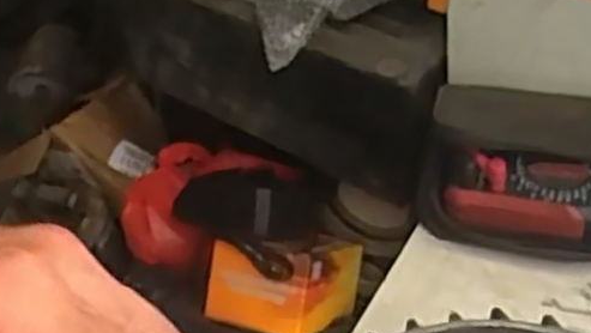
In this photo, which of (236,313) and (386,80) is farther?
(236,313)

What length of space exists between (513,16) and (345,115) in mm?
183

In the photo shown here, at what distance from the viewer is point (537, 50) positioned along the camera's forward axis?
2.210 ft

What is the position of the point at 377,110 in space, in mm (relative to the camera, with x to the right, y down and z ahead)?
(70, -48, 761)

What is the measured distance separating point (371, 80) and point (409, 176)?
0.097 metres

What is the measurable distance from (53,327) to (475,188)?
0.395 m

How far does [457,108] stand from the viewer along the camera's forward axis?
1.995 ft

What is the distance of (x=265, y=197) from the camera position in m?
0.865

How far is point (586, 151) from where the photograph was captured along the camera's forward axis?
57.0 cm

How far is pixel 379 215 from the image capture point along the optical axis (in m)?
0.965

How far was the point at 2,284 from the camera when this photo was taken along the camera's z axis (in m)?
0.222

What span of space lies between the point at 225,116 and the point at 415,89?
9.03 inches

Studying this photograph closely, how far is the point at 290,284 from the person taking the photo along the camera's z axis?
0.834 meters

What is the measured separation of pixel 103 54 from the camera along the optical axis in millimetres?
1599

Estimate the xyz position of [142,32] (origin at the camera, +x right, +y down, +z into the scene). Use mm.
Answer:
(-159, -139, 928)

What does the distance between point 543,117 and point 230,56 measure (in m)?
0.332

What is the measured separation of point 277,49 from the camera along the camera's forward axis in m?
0.758

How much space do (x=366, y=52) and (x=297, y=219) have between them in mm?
246

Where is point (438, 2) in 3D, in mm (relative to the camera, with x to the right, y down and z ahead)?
(111, -127, 687)
